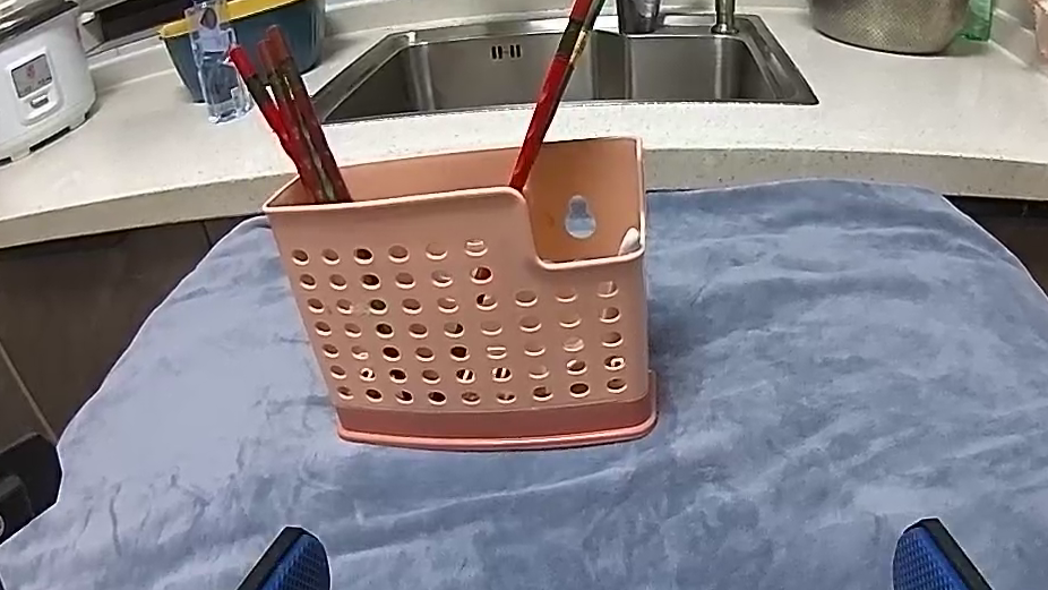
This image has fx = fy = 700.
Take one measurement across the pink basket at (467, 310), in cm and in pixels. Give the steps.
Actual size: about 15.7 cm
Opposite edges: (450, 152), (475, 448)
Size in pixels = sqrt((475 - 450)^2 + (448 - 152)^2) = 297 px
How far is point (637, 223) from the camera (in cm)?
34.0
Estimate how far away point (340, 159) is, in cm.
59.4
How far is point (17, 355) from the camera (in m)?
0.766
